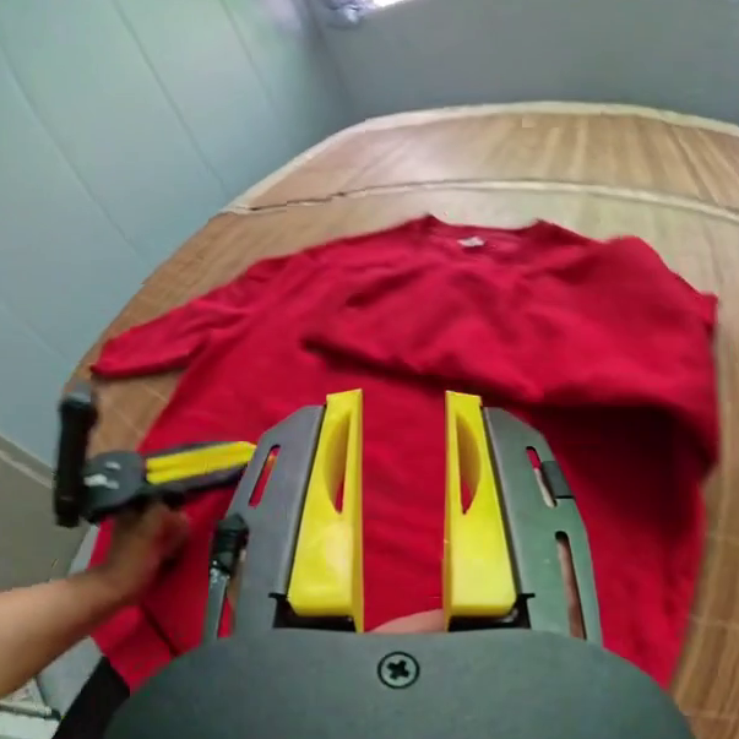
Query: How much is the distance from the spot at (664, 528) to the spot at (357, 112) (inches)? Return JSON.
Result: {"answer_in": 94.8}
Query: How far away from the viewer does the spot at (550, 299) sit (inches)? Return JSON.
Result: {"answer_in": 12.4}
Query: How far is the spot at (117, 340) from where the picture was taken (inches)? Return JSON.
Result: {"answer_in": 26.2}
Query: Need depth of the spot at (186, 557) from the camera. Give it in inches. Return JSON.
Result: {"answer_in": 11.3}
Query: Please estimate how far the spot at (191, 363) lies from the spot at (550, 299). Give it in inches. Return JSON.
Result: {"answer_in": 19.3}
